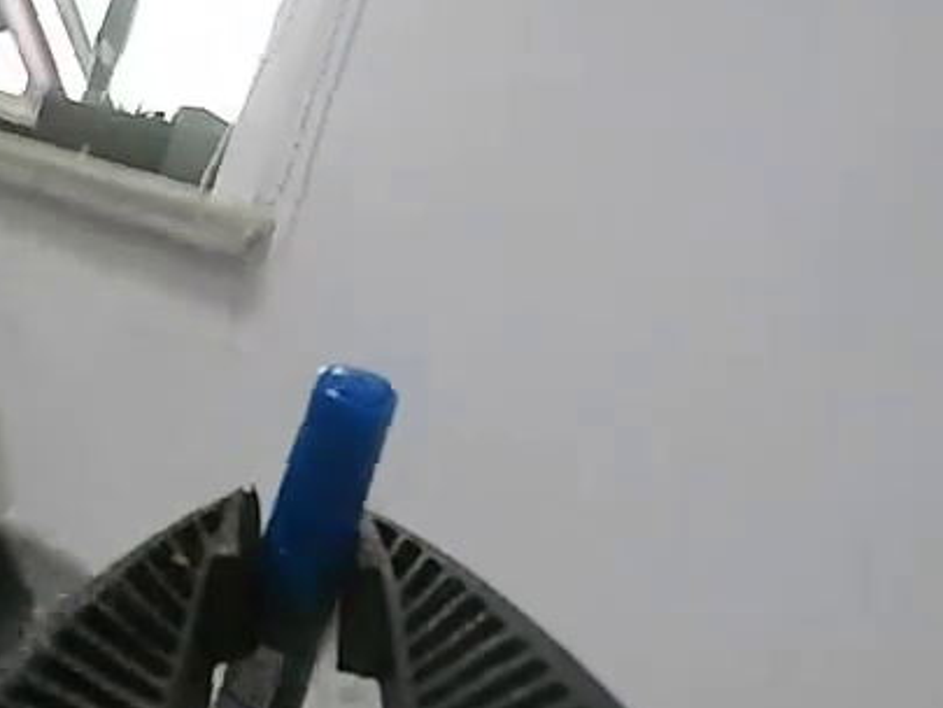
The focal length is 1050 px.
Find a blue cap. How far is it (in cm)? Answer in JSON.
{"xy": [310, 546], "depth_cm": 11.9}
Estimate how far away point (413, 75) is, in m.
0.56
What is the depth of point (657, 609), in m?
0.43
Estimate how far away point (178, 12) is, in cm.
93.3
